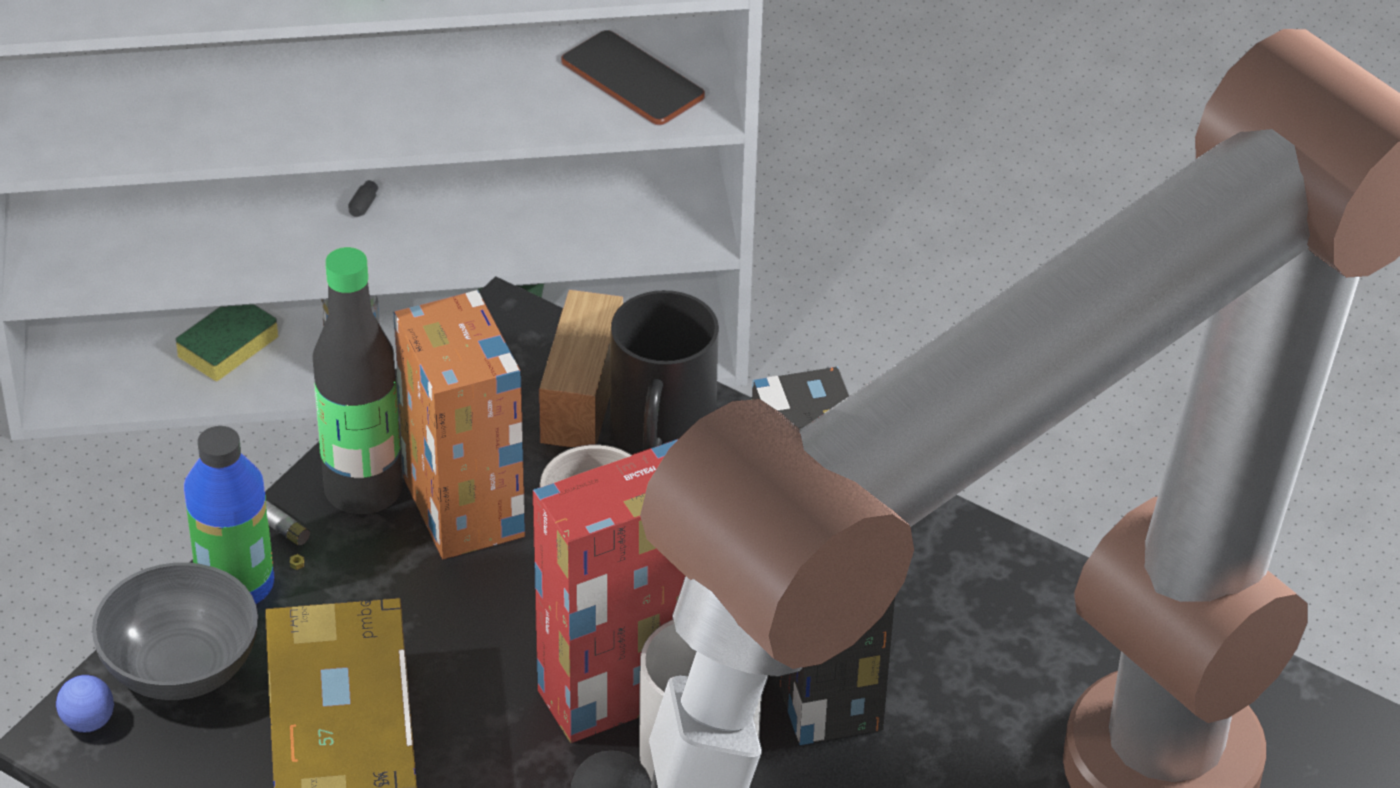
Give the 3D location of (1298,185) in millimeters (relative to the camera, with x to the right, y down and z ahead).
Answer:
(350, -122, 1923)

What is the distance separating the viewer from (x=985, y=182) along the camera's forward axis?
4012 millimetres

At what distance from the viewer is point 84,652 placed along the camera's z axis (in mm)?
3444

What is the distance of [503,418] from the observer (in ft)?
7.825

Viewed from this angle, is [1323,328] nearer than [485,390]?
Yes

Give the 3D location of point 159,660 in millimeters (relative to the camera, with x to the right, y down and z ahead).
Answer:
(-391, 193, 2380)

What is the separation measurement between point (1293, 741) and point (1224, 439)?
36.7 centimetres

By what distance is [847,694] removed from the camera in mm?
2313

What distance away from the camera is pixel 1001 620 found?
2.429 m

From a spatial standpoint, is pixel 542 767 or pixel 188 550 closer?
pixel 542 767

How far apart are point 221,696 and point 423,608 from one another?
16.5cm

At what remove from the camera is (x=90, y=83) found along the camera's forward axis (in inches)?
138.92

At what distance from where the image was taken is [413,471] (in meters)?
2.480

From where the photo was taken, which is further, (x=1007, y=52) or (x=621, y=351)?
(x=1007, y=52)

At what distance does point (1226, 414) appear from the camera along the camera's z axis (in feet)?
6.767

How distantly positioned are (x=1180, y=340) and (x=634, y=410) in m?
1.450

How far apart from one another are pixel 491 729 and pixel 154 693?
0.239 metres
